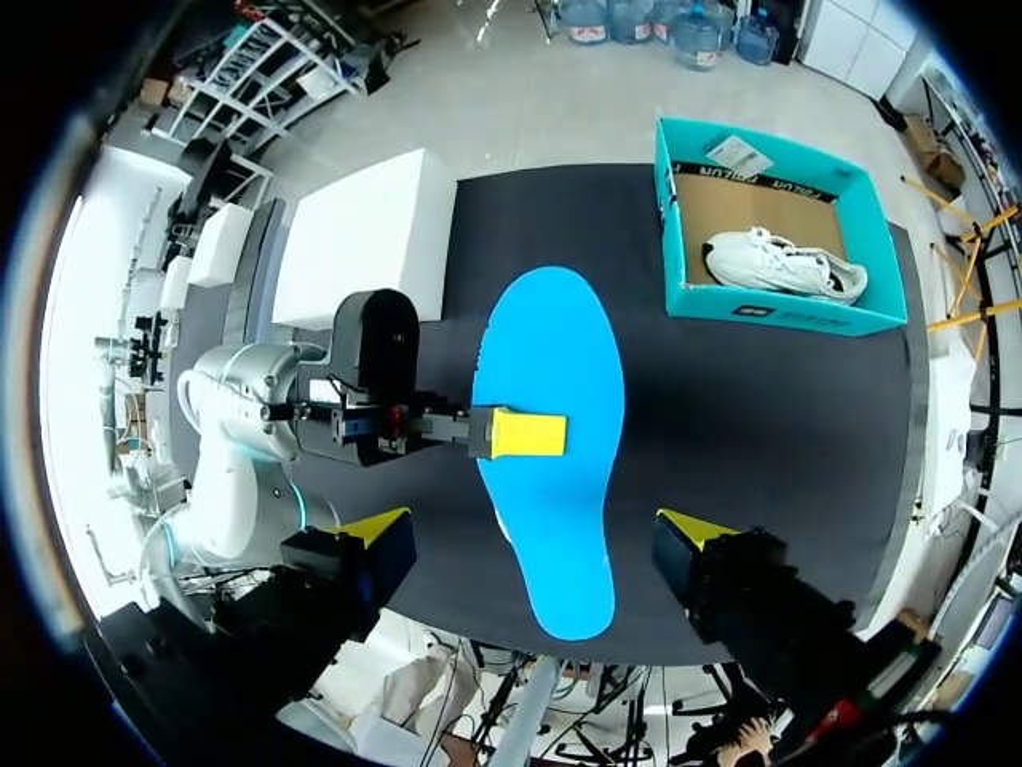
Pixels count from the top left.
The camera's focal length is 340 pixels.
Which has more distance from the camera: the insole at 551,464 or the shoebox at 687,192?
The farther one is the shoebox.

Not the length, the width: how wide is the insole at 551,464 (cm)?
I'd put it at 8.0 cm.

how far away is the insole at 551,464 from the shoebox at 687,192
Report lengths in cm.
It's about 55.6 cm.

